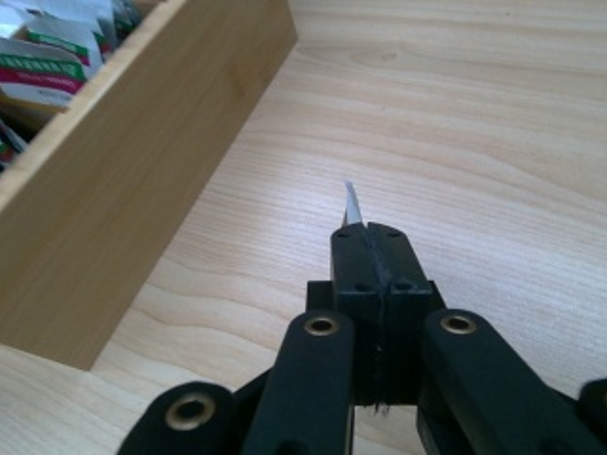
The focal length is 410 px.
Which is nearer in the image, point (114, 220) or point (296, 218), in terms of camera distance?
point (114, 220)

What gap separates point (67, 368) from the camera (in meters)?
0.188

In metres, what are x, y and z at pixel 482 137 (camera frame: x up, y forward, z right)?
(0.045, 0.200, 0.090)

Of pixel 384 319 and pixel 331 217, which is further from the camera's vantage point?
pixel 331 217

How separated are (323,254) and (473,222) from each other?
0.068m

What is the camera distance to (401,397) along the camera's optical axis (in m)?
0.081

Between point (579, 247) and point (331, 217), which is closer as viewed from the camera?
point (579, 247)

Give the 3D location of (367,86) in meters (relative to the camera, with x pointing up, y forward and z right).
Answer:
(0.082, 0.238, 0.037)

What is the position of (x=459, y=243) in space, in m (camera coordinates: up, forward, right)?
(-0.007, 0.173, 0.068)

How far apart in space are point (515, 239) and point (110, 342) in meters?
0.182

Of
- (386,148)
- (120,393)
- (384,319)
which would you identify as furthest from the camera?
(386,148)

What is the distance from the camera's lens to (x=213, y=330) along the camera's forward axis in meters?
0.180

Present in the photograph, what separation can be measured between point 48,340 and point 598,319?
207 millimetres

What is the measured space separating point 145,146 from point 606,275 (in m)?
0.196

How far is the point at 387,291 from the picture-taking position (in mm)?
79

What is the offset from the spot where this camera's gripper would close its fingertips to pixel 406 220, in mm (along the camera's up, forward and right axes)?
(9, 74, 31)

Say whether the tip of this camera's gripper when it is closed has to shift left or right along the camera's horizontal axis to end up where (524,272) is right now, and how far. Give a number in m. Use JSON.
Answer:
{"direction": "right", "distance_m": 0.073}

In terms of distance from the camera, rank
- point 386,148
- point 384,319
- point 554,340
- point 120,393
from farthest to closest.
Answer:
point 386,148 > point 120,393 > point 554,340 > point 384,319

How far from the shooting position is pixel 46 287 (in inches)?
6.22

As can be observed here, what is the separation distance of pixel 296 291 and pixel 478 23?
0.199 m

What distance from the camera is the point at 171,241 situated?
0.693 ft

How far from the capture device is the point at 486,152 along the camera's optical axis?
0.638 ft

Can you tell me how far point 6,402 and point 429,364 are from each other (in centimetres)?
19.7

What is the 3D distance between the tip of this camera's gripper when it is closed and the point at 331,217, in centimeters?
8.6

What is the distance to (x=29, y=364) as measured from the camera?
0.193 metres

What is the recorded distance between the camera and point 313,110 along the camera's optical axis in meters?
0.237

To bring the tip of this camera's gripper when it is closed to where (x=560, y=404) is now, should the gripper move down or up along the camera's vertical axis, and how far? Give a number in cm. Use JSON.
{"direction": "down", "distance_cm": 1.6}
